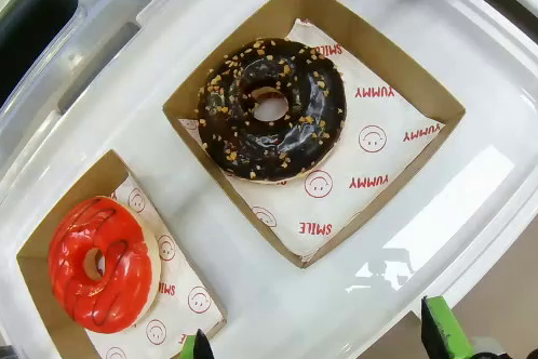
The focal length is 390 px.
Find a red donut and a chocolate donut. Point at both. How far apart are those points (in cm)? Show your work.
Red donut: pixel (108, 303), depth ≈ 23.6 cm
Chocolate donut: pixel (257, 150), depth ≈ 22.6 cm
Gap in the image plane ≈ 13.9 cm
Depth gap = 23.6 - 22.6 = 1.0 cm
Straight-line distance = sqrt(gap in the image plane^2 + depth gap^2) = sqrt(13.9^2 + 1.0^2) = 13.9 cm
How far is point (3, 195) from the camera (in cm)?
30.7
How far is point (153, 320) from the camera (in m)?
0.253
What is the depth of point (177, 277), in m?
0.253
